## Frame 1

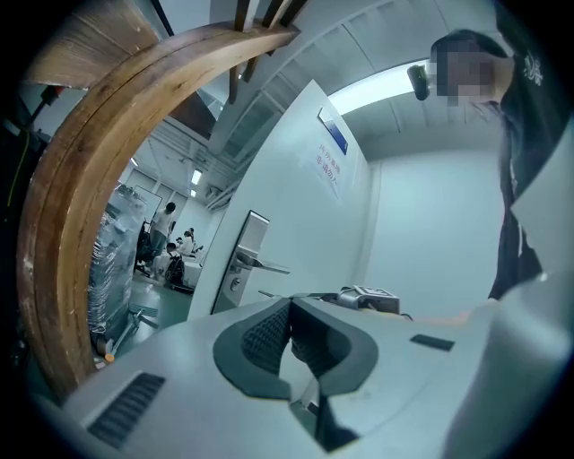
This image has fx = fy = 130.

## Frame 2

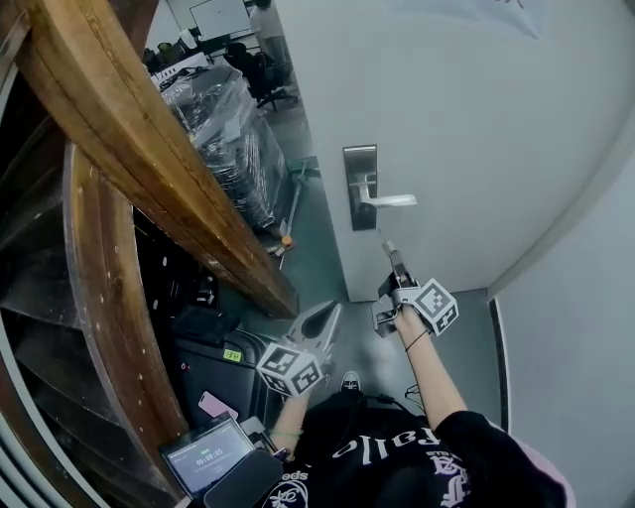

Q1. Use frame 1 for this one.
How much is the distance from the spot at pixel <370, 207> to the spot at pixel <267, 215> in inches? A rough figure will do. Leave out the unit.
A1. 36

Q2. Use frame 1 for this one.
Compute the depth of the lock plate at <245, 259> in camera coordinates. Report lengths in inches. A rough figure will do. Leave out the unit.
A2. 15

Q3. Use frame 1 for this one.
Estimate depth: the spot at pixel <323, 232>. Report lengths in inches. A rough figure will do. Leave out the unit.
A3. 24

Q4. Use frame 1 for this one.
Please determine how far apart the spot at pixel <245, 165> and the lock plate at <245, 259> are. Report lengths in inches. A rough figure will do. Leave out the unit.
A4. 97

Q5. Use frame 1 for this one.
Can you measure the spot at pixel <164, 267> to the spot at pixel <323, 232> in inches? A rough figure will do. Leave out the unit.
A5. 109

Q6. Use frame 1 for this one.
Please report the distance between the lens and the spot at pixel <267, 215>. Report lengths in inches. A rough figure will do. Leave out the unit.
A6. 17

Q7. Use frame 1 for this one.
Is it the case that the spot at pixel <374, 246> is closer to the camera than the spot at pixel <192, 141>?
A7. Yes

